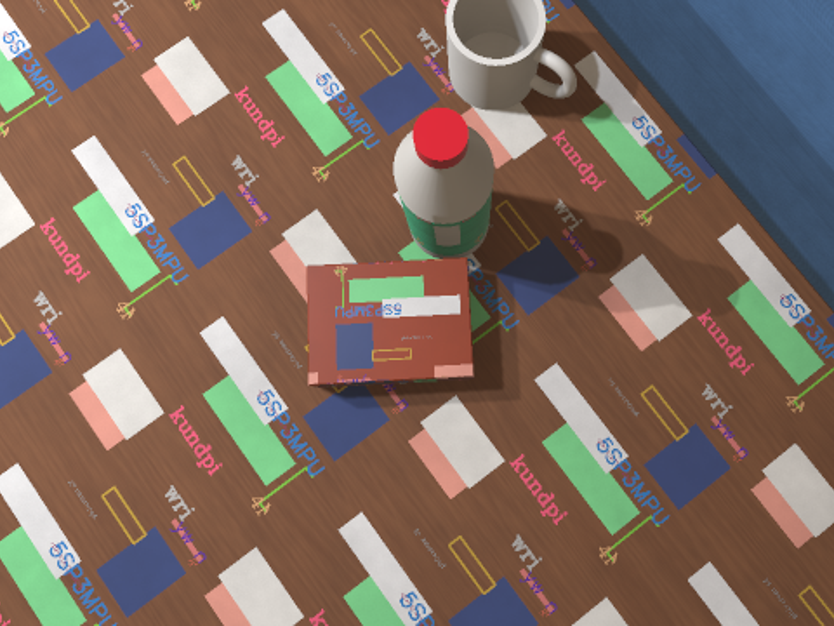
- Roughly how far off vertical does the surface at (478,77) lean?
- 0 degrees
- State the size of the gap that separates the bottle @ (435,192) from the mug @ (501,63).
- 6.4 cm
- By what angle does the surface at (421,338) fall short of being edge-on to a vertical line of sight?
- 90 degrees
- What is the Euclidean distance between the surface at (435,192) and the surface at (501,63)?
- 13.5 cm
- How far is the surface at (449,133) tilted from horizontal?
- 0 degrees
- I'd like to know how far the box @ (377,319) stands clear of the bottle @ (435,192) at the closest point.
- 0.7 cm
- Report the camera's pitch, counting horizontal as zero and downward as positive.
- 80 degrees
